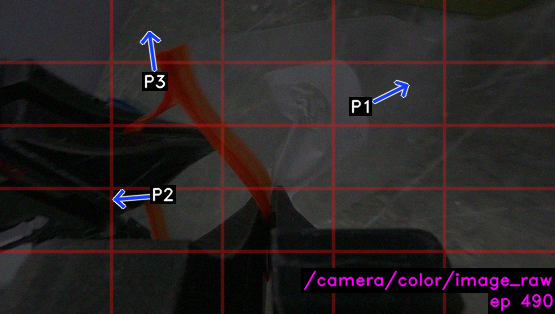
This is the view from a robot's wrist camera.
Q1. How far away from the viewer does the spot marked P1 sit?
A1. 37.1 centimeters

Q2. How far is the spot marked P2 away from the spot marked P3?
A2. 51.1 centimeters

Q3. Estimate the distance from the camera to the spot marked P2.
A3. 18.8 centimeters

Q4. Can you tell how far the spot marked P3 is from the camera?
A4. 58.2 centimeters

